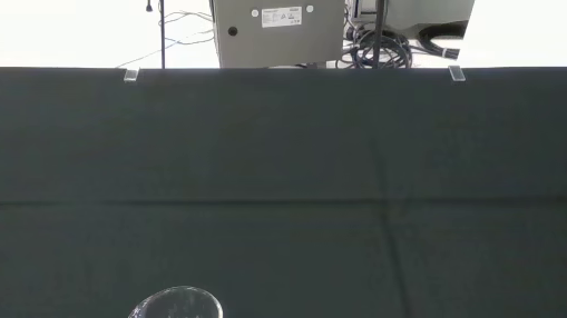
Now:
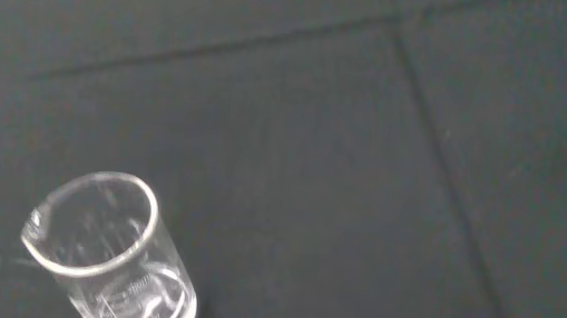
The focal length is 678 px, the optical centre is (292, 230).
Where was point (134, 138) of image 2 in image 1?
[186, 260]
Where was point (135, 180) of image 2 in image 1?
[206, 293]
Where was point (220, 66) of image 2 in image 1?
[253, 216]
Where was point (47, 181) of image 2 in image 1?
[118, 283]
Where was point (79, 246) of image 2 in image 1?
out of view
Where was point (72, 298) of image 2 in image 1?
out of view
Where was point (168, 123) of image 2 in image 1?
[212, 253]
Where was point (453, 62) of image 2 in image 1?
[424, 241]
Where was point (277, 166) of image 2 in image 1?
[291, 296]
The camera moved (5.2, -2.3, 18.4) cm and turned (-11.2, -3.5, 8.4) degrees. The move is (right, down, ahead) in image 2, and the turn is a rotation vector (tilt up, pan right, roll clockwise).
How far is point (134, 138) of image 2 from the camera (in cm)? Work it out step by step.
Match in image 1: (186, 260)
Lens distortion: small
With the camera's turn undone = (186, 260) rotated by (11.2, 3.5, -8.4) degrees = (223, 140)
Disparity in x = 223 - 134 = 89 px
Pixels from centre = 223 - 292 = -69 px
Depth = (focal length * move right - pixels from centre * move ahead) / disparity = (678 * 5.2 - (-69) * 18.4) / 89 = (3525.6 - (-1269.6)) / 89 = 4795.2 / 89 = 53.9 cm
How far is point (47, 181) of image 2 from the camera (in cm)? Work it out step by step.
Match in image 1: (118, 283)
Lens distortion: small
With the camera's turn undone = (118, 283) rotated by (11.2, 3.5, -8.4) degrees = (161, 172)
Disparity in x = 161 - 47 = 114 px
Pixels from centre = 161 - 292 = -131 px
Depth = (focal length * move right - pixels from centre * move ahead) / disparity = (678 * 5.2 - (-131) * 18.4) / 114 = (3525.6 - (-2410.4)) / 114 = 5936 / 114 = 52.1 cm
